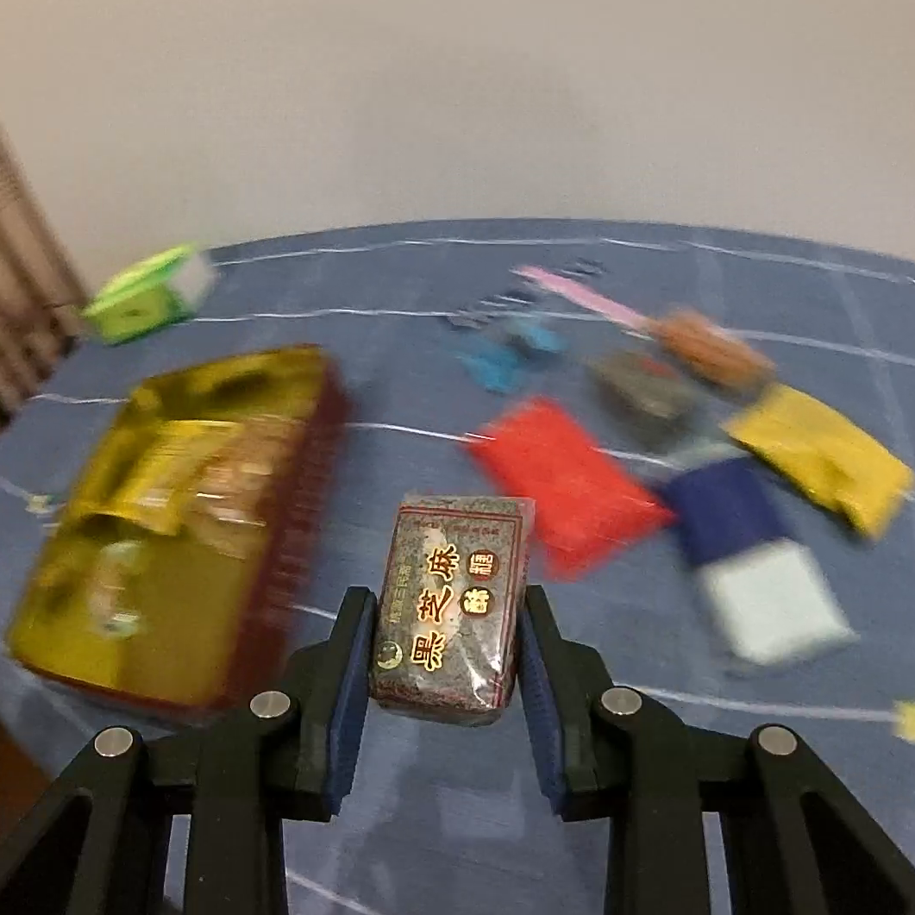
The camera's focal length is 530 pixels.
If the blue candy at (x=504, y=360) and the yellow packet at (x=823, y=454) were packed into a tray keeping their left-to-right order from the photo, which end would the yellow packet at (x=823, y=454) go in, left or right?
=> right
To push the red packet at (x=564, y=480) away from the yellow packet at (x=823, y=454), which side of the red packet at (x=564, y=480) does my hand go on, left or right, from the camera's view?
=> right
